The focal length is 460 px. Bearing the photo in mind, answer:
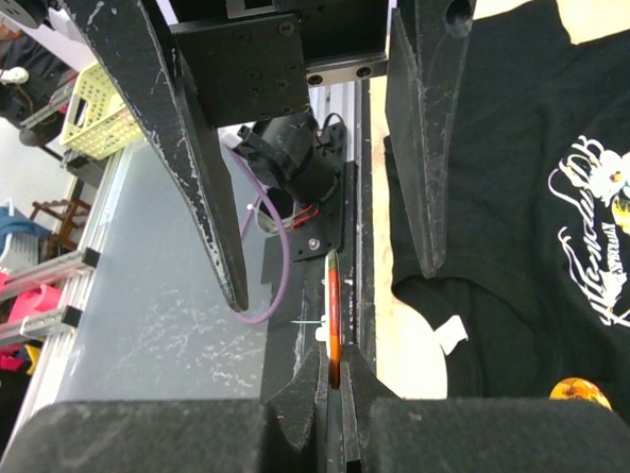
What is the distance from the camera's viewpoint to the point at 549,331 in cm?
36.1

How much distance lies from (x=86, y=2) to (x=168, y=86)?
0.086 ft

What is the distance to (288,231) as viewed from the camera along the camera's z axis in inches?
23.12

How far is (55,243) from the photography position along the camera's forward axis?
133.1cm

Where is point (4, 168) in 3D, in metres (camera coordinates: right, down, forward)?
(-1.708, -0.375, 2.628)

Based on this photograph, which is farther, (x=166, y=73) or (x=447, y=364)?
(x=447, y=364)

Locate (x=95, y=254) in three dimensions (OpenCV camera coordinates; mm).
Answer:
(-382, 31, 824)

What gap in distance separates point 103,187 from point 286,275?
1.907ft

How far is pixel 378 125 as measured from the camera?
603 millimetres

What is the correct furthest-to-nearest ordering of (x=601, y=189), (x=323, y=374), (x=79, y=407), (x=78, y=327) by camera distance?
(x=78, y=327) > (x=601, y=189) > (x=323, y=374) > (x=79, y=407)

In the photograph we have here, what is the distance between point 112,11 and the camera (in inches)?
4.63

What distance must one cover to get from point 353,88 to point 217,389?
439 mm

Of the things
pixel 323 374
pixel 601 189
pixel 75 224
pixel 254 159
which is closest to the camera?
pixel 323 374

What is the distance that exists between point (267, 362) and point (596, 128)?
1.341ft

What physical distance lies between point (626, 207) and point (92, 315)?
0.742 meters

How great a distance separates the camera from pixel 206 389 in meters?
0.545

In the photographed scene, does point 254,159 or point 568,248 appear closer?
point 568,248

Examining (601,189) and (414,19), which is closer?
(414,19)

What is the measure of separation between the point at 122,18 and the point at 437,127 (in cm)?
8.9

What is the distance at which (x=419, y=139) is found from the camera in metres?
0.136

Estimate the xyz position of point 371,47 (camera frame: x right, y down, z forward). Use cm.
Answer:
(2.2, -7.2, 17.4)

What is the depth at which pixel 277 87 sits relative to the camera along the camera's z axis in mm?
171

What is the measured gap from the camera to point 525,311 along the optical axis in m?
0.384
